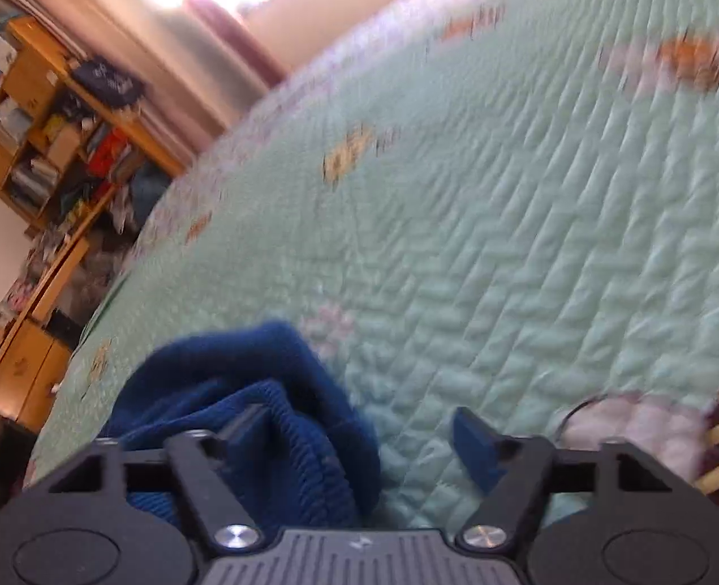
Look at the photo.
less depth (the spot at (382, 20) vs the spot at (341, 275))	The spot at (341, 275)
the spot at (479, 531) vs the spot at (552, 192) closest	The spot at (479, 531)
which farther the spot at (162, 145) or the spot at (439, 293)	The spot at (162, 145)
